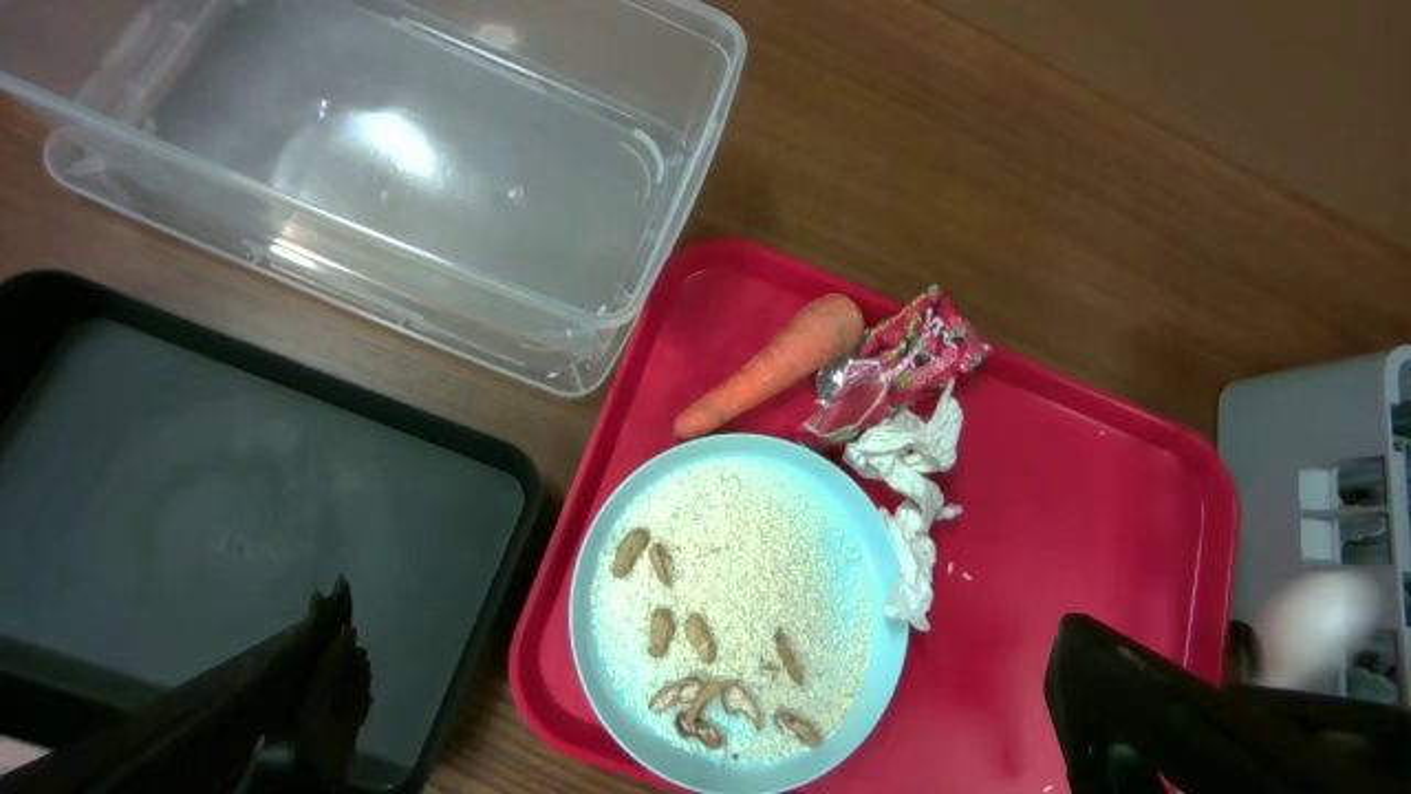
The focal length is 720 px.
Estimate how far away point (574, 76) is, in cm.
44.3
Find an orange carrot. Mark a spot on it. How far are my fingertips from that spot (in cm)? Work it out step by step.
Where the fingertips would meet: at (699, 652), depth ≈ 9.5 cm
Orange carrot: at (821, 334), depth ≈ 41.2 cm
Forward = object depth - fingertip depth = 41.2 - 9.5 = 31.7 cm
Right of the fingertips ≈ 6.6 cm
Down from the fingertips ≈ -7.1 cm
Straight-line distance = sqrt(forward^2 + right^2 + down^2) = sqrt(31.7^2 + 6.6^2 + (-7.1)^2) = 33.1 cm
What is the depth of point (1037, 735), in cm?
41.3
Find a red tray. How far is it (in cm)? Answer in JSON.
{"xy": [1090, 486], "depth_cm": 46.1}
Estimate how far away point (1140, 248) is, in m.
0.523
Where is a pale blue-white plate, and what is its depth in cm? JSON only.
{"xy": [658, 753], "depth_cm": 35.8}
